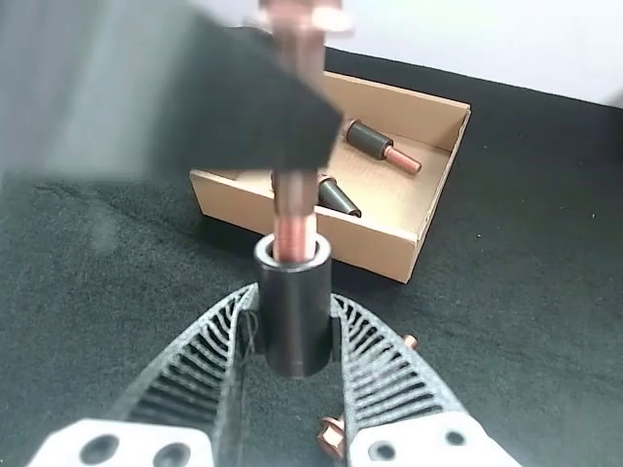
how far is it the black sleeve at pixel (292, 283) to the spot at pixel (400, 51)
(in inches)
16.3 inches.
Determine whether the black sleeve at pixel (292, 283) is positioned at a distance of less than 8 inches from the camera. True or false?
True.
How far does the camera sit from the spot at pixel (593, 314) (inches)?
10.4 inches.
